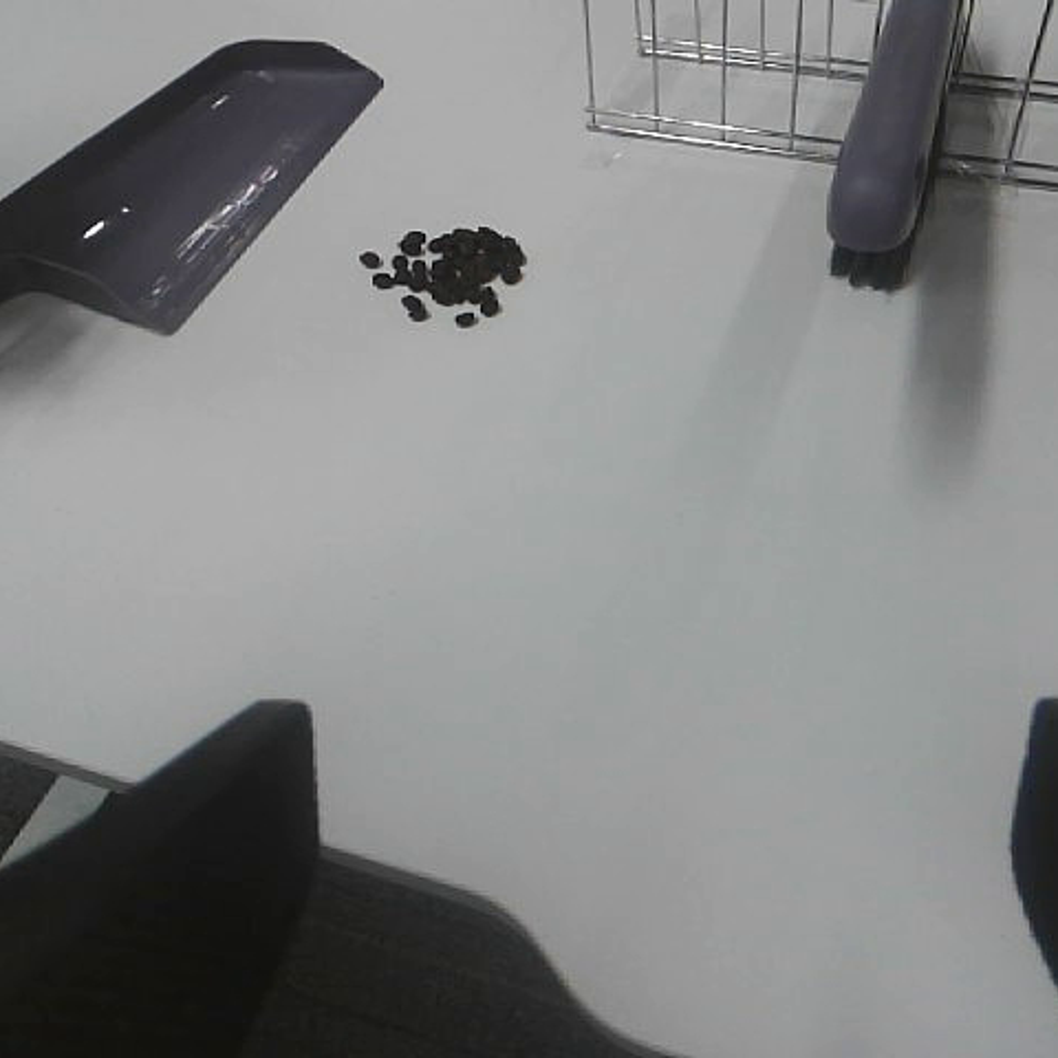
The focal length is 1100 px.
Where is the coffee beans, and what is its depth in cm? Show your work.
Pixel: (446, 270)
Opposite edges: (371, 277), (523, 277)
Span in the image = 523 − 371 = 152 px
True span ≈ 7.2 cm
Depth = focal length × true span ÷ span in the image = 1100 × 7.2 ÷ 152 = 52.1 cm
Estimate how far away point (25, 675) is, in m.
0.396
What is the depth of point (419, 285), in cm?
52.0
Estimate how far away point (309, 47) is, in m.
0.646
